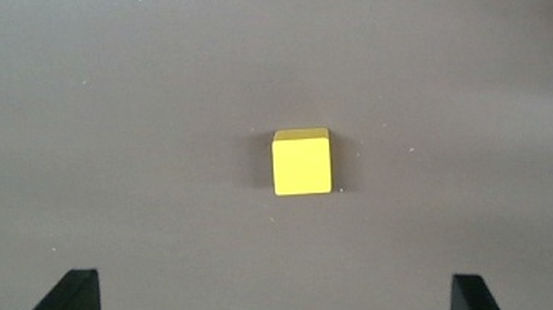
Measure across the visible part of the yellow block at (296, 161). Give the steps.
Physical size ≈ 5.3 cm
Edges: (273, 163), (333, 159)
Apparent size = √((333 - 273)² + (163 - 159)²) = 60 px
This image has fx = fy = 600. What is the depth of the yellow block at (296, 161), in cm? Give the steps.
Depth = focal length · physical size / apparent size = 600 · 5.3 / 60 = 53.0 cm
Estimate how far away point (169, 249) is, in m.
0.59
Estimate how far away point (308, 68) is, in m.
0.56
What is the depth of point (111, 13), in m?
0.56
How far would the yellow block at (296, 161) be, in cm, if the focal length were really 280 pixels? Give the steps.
Depth = focal length · physical size / apparent size = 280 · 5.3 / 60 = 24.7 cm
